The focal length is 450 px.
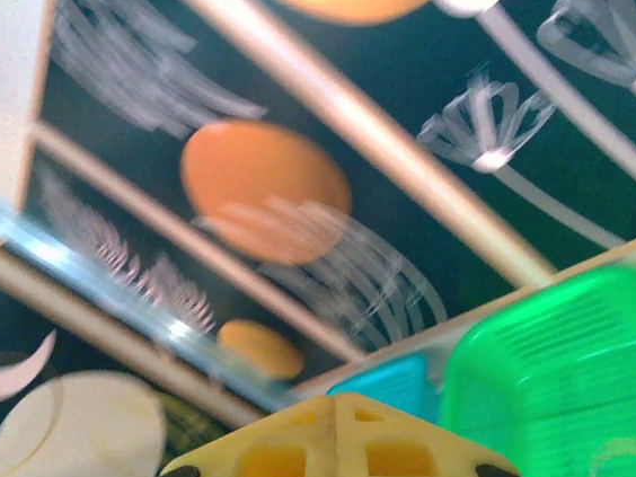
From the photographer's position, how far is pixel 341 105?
0.456 m

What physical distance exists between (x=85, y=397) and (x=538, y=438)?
0.706m

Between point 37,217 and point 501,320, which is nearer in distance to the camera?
point 501,320

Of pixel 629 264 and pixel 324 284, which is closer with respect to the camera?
pixel 629 264

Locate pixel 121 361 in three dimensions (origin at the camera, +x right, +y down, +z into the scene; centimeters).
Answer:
(-36.2, 22.6, 81.4)

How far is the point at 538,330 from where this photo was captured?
54.1 centimetres

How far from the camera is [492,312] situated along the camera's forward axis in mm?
582

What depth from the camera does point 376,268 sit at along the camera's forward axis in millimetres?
602

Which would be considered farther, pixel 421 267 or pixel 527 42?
pixel 421 267

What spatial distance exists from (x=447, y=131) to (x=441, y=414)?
0.334 meters

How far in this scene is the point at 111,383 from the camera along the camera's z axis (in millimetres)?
787

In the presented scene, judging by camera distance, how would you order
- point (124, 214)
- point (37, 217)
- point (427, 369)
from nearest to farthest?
1. point (427, 369)
2. point (124, 214)
3. point (37, 217)

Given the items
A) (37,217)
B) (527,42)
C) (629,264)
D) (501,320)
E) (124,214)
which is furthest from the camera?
(37,217)

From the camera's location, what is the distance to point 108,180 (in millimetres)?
659

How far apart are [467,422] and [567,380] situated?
5.30 inches

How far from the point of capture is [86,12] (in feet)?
1.580

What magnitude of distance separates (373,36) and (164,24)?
0.218m

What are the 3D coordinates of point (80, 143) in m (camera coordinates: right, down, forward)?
(-0.329, -0.131, 0.624)

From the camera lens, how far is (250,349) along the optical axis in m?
0.870

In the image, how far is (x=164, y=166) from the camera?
60.1 centimetres

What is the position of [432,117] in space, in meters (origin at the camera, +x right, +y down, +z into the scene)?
(0.111, -0.117, 0.433)

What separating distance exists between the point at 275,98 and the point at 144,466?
2.168 ft

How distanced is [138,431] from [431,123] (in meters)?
0.710
